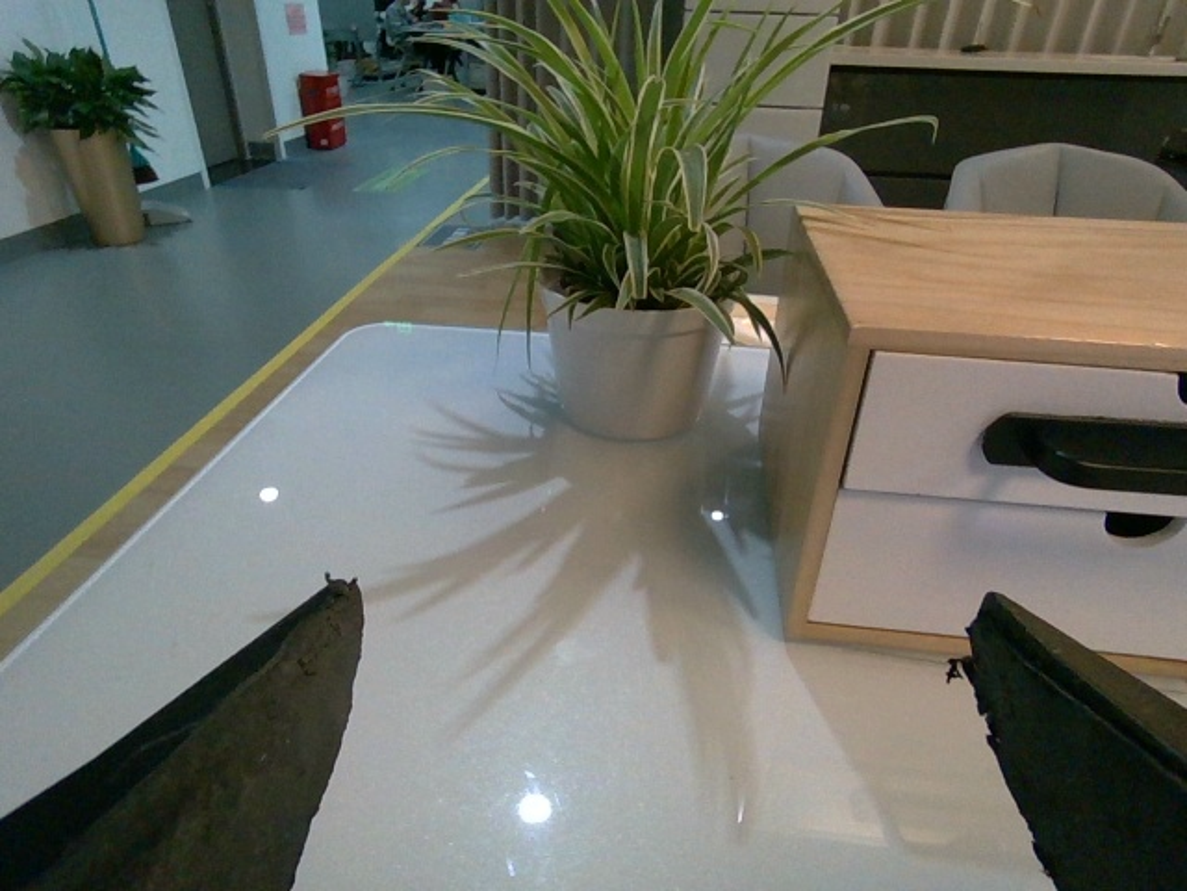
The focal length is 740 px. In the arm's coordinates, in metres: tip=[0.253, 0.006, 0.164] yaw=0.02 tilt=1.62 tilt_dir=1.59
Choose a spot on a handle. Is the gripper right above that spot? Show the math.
Handle: pixel (1089, 453)
Spot straight below the gripper: below the picture
Gap right in the picture: about 0.227 m
Gap up in the picture: about 0.227 m
Picture right, in the arm's axes = (cos(yaw), sin(yaw)) = (cos(0.02), sin(0.02)) = (1.000, 0.020)
Picture up, in the arm's axes = (-sin(yaw), cos(yaw)) = (-0.020, 1.000)
Move = gap right * picture right + gap up * picture up = 0.227 * (1.000, 0.020) + 0.227 * (-0.020, 1.000) = (0.222, 0.232) m
Target = tip + move = (0.253, 0.006) + (0.222, 0.232) = (0.475, 0.238) m
Distance to move = sqrt(0.222^2 + 0.232^2) = 0.321 m
Lined up (within 0.02 m)? 0.321 >= 0.02, so no
